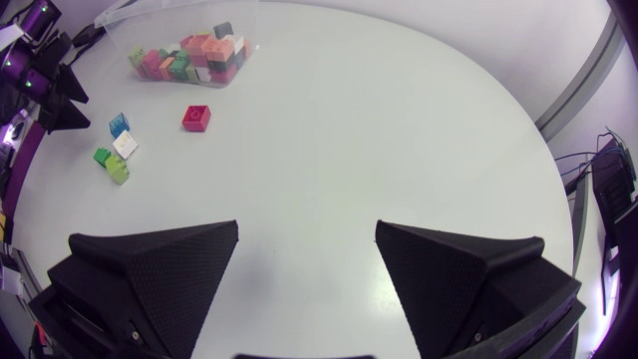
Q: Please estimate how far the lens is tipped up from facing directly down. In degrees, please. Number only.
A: 26
